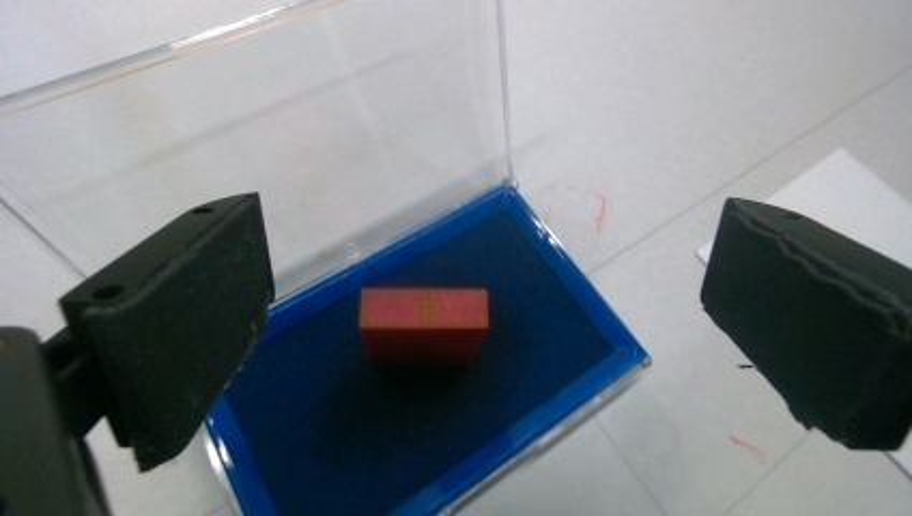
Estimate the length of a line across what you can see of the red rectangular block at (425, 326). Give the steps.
True size ≈ 3.4 cm
Opposite edges: (360, 326), (489, 326)
Size in pixels = 489 − 360 = 129 px
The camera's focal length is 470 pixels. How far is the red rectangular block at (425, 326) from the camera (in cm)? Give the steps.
Distance = focal length × true size / size in pixels = 470 × 3.4 / 129 = 12.4 cm
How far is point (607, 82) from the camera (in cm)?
23.5
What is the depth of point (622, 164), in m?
0.214
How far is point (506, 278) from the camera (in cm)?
16.8
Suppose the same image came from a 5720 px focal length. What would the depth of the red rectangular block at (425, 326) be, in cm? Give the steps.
Distance = focal length × true size / size in pixels = 5720 × 3.4 / 129 = 150.8 cm
